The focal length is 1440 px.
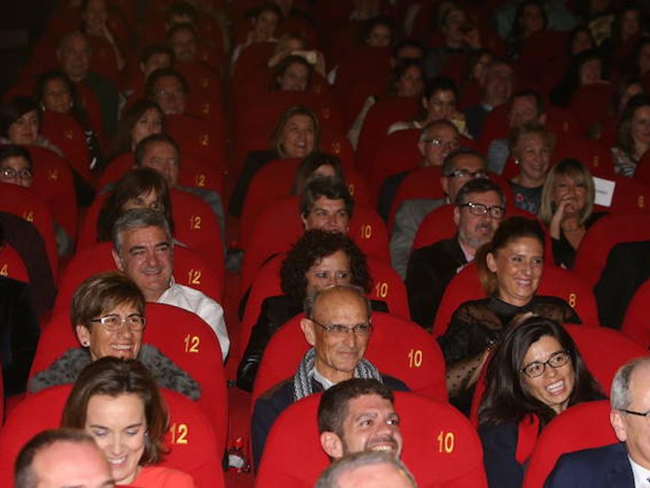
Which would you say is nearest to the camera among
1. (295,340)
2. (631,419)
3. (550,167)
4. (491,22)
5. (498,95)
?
(631,419)

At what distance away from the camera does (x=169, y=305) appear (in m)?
4.88

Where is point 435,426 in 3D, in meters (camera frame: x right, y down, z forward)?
(0.32, 0.52, 4.12)

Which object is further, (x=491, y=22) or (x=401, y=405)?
(x=491, y=22)

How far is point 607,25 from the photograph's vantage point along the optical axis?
11.9 meters

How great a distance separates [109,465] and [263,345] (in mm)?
1940

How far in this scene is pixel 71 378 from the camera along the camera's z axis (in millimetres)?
4524

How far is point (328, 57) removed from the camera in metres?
11.5

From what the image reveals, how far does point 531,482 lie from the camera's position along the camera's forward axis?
4.03m

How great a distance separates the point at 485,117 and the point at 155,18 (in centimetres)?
341

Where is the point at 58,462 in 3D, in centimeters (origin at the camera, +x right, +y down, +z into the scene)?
(-58, 47, 312)

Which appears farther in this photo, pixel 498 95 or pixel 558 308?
pixel 498 95

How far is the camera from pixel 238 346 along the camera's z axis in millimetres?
6087

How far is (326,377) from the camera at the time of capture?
4.51 m

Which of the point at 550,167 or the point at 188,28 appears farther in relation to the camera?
the point at 188,28

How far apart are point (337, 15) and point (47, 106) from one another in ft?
16.0

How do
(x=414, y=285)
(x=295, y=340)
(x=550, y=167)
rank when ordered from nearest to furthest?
(x=295, y=340) → (x=414, y=285) → (x=550, y=167)

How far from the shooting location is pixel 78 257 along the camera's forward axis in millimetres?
5655

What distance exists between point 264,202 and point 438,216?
1.20 meters

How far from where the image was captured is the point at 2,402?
4849 mm

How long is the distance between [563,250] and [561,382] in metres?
2.28

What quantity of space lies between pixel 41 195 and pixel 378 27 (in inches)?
173

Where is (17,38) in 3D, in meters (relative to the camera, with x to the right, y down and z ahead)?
(-2.60, -1.74, 12.23)
